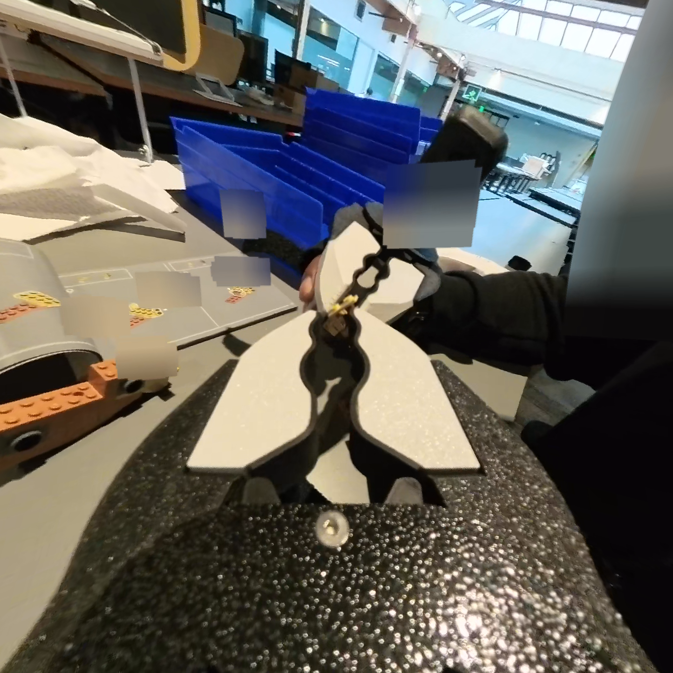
Input: Let me know whether pixel (40,419) is farther from the camera than 8 cm. Reply YES or NO.
Output: YES
Input: For this image, determine the depth of pixel (11,566). Measure in centimetres.
Output: 12.5 cm
Input: What distance separates pixel (351,298) from pixel (109,393)? Measure in centimetres.
Output: 15.5 cm
Input: For this image, is the camera closer to pixel (82,54) or not, when compared with pixel (394,319)? Reply YES or NO.
Output: NO
Input: At what distance from the camera does pixel (109,393) appear? Measure in centimetres.
Output: 16.8 cm
Input: Pixel (351,298) or pixel (163,140), farther from camera?
Output: pixel (163,140)
